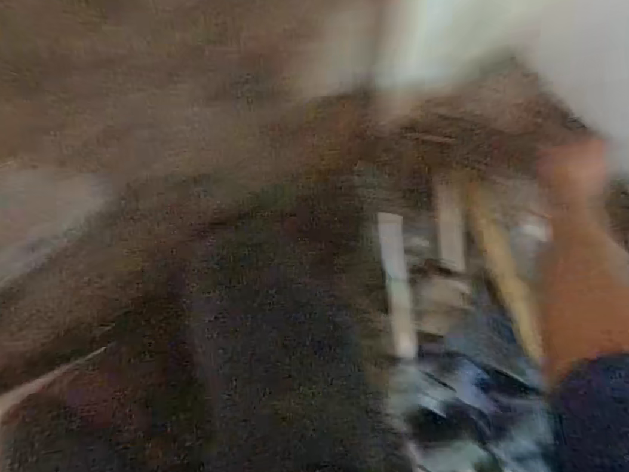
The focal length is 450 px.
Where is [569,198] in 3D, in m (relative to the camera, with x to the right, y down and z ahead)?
(0.344, -0.050, 0.620)

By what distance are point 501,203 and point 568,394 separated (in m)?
0.262

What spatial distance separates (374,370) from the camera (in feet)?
2.201

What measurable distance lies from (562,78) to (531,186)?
155 millimetres

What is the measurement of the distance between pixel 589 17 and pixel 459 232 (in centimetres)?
31.4

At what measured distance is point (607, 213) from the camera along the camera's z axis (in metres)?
0.604

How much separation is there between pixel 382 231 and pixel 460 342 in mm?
194

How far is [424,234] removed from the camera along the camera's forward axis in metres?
0.667

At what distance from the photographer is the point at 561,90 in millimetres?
642

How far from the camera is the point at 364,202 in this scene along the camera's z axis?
0.675 metres

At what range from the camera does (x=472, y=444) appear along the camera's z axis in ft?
2.140

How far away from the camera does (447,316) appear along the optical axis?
2.171 ft

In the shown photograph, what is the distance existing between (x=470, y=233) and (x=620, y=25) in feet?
0.997

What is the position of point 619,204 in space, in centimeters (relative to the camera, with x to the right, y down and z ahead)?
(39.4, -4.1, 59.6)

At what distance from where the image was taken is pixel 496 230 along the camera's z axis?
0.651 meters

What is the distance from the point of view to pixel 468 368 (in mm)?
643

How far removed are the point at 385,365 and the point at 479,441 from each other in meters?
0.163

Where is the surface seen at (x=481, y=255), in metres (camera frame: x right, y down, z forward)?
(0.239, 0.028, 0.652)
